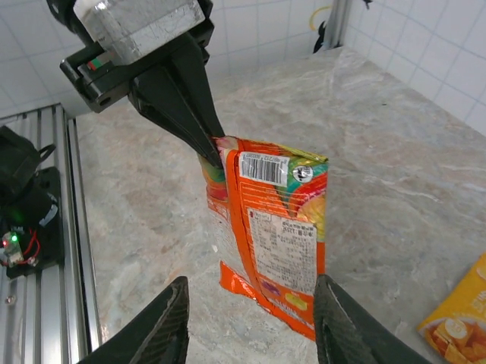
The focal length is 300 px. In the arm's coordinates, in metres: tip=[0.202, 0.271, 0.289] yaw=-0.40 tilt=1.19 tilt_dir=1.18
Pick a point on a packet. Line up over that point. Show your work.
Packet: pixel (454, 329)
Where the gripper would land: below the image
Offset right in the image ≈ 0.214 m
Offset up in the image ≈ 0.058 m
Image right, in the arm's axes = (cos(yaw), sin(yaw)) = (cos(-0.40), sin(-0.40)) = (0.921, -0.389)
Image up, in the arm's axes = (-sin(yaw), cos(yaw)) = (0.389, 0.921)
Move = offset right * image right + offset up * image up = 0.214 * (0.921, -0.389) + 0.058 * (0.389, 0.921) = (0.220, -0.030) m
Goal = tip + move = (0.202, 0.271) + (0.220, -0.030) = (0.422, 0.241) m
Distance to move = sqrt(0.220^2 + (-0.030)^2) = 0.222 m
Lined up to begin with (within 0.02 m)? 0.222 >= 0.02, so no
